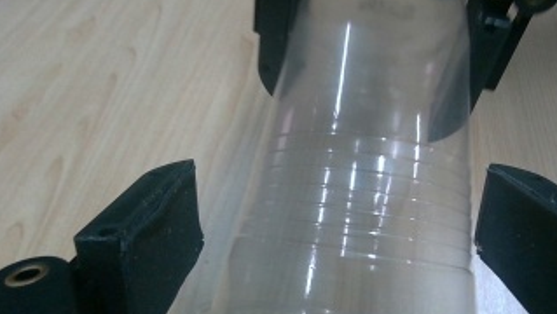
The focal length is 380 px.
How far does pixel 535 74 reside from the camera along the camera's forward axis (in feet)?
0.79

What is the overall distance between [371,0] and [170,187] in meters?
0.07

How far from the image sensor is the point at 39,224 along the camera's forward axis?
0.768 ft

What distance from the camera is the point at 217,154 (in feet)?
0.80

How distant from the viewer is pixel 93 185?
0.805 ft

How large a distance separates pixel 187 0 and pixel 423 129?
1.081 feet

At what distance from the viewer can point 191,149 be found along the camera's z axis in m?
0.25

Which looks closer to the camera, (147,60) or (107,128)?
(107,128)

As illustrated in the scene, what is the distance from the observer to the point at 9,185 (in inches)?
10.15

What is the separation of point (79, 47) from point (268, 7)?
0.976 feet

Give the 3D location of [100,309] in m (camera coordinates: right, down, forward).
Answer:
(-0.032, 0.027, 0.068)

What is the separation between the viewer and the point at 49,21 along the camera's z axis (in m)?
0.38

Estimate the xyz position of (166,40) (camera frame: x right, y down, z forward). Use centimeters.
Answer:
(-9.4, -9.8, 33.0)

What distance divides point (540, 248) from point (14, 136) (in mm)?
327

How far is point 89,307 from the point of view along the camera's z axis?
0.221 feet

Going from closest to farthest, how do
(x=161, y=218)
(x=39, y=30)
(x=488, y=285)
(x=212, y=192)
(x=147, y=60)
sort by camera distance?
(x=161, y=218) → (x=488, y=285) → (x=212, y=192) → (x=147, y=60) → (x=39, y=30)

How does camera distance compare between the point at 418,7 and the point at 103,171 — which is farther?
the point at 103,171

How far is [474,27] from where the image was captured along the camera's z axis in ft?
0.31

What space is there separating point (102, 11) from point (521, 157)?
37.8 centimetres

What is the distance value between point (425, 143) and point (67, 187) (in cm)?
23.3

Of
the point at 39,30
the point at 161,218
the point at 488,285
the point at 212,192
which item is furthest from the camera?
the point at 39,30

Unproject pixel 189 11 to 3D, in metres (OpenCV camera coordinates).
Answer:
(-0.080, -0.132, 0.354)

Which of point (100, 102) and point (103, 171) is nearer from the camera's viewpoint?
point (103, 171)
